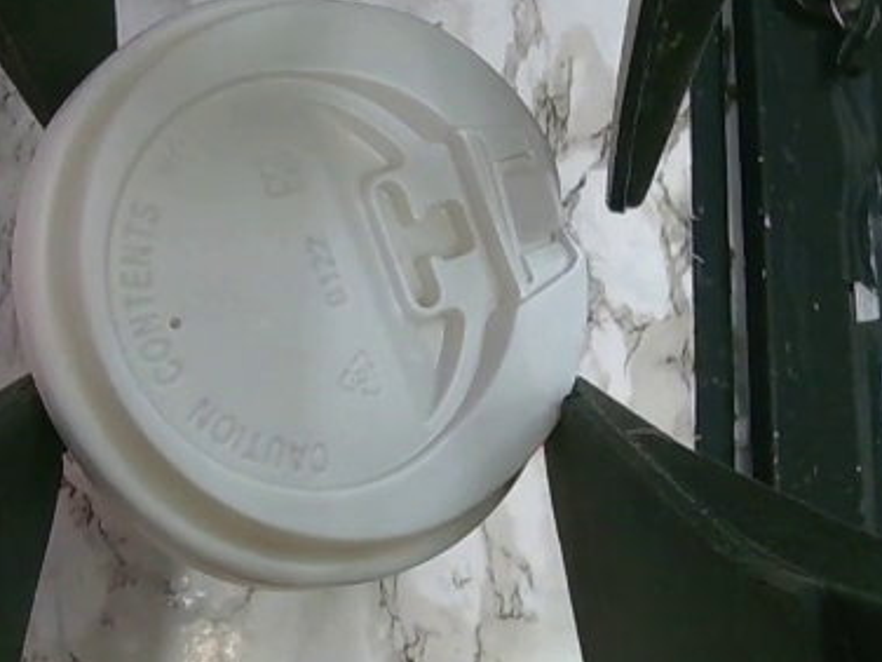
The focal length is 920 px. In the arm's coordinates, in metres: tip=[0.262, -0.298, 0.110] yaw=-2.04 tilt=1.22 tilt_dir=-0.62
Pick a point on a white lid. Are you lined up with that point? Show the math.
White lid: pixel (301, 268)
Going straight down, the gripper lands at: (302, 401)
Offset right in the picture ≈ -0.009 m
Offset up in the picture ≈ 0.014 m
Picture right, in the arm's axes = (cos(yaw), sin(yaw)) = (cos(-2.04), sin(-2.04)) = (-0.452, -0.892)
Picture up, in the arm's axes = (-sin(yaw), cos(yaw)) = (0.892, -0.452)
Move = offset right × picture right + offset up × picture up = -0.009 × (-0.452, -0.892) + 0.014 × (0.892, -0.452) = (0.017, 0.002) m
Goal = tip + move = (0.262, -0.298) + (0.017, 0.002) = (0.279, -0.296) m
Length of the move = √(0.017² + 0.002²) = 0.017 m
Lined up (within 0.02 m)? 0.017 < 0.02, so yes
